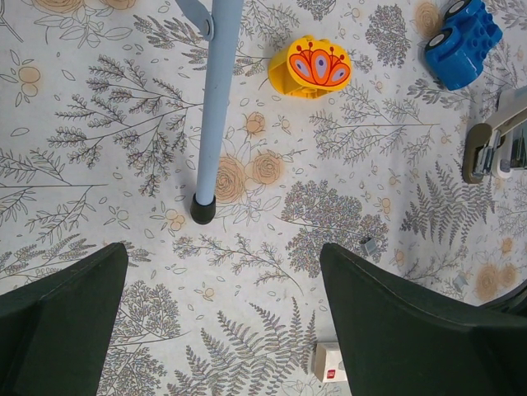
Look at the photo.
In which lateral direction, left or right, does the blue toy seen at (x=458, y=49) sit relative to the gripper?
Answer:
right
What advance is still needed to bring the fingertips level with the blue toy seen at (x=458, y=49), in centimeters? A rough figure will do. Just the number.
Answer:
26
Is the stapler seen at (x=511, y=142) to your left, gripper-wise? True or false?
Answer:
false
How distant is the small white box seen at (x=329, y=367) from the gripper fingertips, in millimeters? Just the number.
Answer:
238
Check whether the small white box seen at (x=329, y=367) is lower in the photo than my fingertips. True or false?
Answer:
true
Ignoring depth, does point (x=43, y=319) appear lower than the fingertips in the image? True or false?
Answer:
true
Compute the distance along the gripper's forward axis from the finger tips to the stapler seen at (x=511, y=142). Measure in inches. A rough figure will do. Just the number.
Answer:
9
